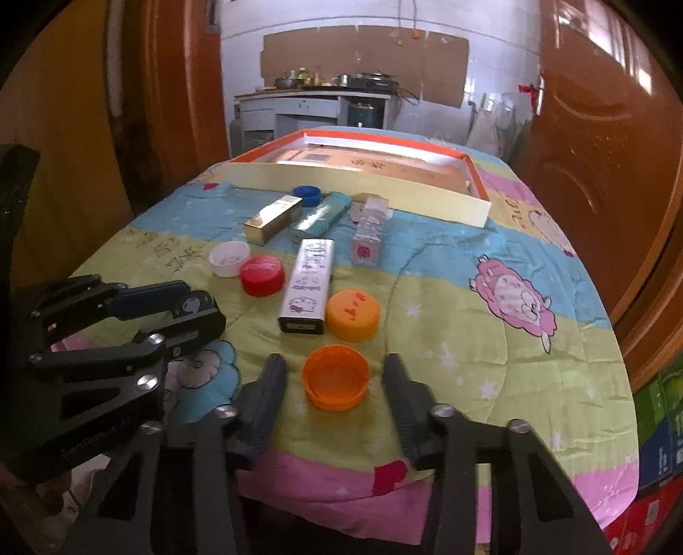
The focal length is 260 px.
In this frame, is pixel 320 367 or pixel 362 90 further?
pixel 362 90

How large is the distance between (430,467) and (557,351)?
5.62 inches

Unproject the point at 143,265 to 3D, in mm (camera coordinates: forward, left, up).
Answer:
(182, 166, 23)

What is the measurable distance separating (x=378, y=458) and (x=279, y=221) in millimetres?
189

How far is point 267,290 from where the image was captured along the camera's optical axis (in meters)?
0.16

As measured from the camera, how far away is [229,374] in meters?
0.12

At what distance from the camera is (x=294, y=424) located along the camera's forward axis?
0.11 meters

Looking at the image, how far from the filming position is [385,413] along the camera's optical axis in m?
0.11

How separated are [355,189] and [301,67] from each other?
7.755 ft

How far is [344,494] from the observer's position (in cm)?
8.4

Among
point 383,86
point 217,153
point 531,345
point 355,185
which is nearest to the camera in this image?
point 531,345

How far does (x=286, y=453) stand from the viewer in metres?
0.10

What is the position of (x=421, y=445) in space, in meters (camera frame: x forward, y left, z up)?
(0.065, -0.025, -0.045)

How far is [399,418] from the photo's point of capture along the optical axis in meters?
0.09

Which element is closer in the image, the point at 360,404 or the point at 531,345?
the point at 360,404

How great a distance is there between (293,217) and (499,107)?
59.93 inches

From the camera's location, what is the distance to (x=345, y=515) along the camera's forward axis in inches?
3.06

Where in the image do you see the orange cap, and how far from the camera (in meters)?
(336, 377), 0.120 meters
